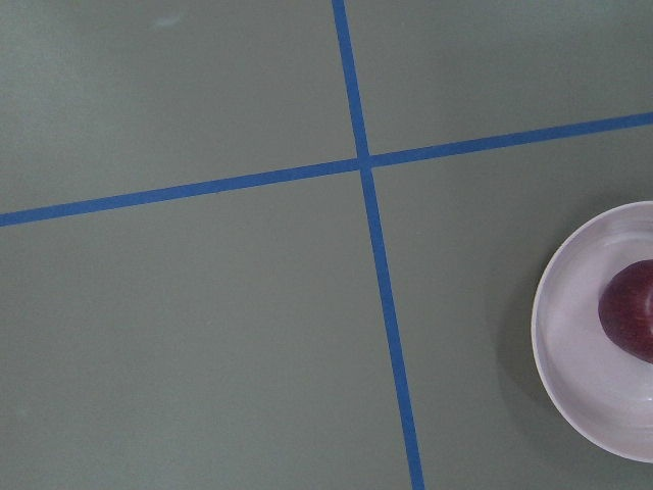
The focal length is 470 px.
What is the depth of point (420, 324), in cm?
38.6
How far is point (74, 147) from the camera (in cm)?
38.8
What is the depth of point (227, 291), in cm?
38.5
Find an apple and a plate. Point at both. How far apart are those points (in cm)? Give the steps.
Apple: at (633, 320), depth ≈ 33.3 cm
Plate: at (571, 337), depth ≈ 37.9 cm
Gap across the image ≈ 2.9 cm
Depth gap = 37.9 − 33.3 = 4.6 cm
Distance = √(gap across the image² + depth gap²) = √(2.9² + 4.6²) = 5.4 cm
